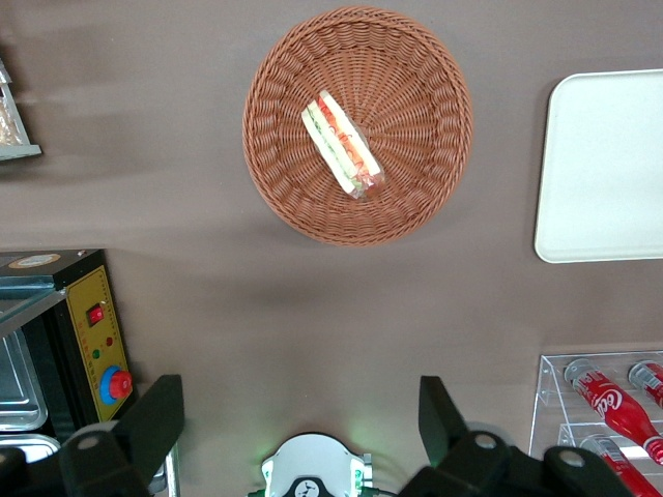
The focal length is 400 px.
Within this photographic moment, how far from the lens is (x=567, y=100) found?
0.55m

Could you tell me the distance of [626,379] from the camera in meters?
0.68

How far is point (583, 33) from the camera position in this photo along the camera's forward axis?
1.711ft

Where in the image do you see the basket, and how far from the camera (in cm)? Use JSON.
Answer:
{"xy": [414, 197], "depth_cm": 56.4}

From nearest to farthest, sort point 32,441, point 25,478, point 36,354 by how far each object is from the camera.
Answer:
point 25,478
point 36,354
point 32,441

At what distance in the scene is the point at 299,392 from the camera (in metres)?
0.70

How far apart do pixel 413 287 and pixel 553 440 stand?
402 millimetres

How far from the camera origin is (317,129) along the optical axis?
1.652ft

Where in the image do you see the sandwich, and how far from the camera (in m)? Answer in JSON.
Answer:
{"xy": [343, 144], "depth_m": 0.478}

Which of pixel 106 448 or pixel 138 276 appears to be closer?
pixel 106 448

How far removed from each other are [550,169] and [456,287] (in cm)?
21.9

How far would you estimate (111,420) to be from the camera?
2.025 feet

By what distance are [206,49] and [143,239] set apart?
294mm

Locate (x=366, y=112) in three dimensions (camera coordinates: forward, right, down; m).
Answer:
(0.541, 0.043, -0.191)

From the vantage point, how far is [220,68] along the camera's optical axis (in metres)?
0.54

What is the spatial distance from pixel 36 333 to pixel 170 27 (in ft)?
1.45

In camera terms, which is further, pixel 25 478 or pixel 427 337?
pixel 427 337

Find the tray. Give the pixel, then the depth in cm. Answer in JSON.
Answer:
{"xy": [606, 166], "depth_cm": 57.1}

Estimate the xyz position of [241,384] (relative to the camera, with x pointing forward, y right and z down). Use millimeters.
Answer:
(698, -161, 228)

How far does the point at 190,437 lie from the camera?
2.412 feet
